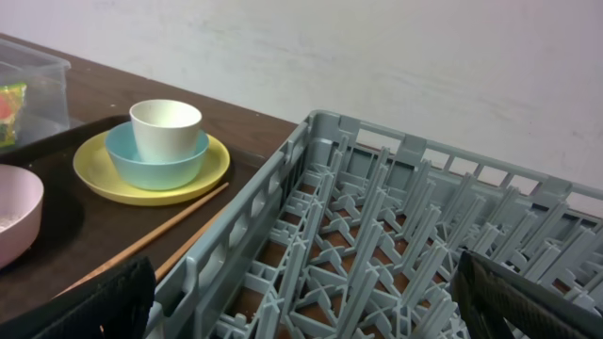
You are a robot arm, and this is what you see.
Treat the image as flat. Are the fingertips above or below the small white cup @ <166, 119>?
Below
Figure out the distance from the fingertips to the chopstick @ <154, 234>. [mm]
Around 257 mm
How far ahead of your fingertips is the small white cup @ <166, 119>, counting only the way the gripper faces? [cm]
Around 28.7 cm
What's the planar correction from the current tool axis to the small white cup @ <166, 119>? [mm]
162 mm left, 28 mm down
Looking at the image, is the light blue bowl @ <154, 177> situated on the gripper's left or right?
Left
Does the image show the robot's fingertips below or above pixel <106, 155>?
Below
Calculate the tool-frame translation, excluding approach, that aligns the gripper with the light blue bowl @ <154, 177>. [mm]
165 mm left, 81 mm down
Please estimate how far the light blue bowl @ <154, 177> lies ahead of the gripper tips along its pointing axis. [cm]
Around 23.6 cm
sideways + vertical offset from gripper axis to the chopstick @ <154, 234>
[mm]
146 mm left, 116 mm down
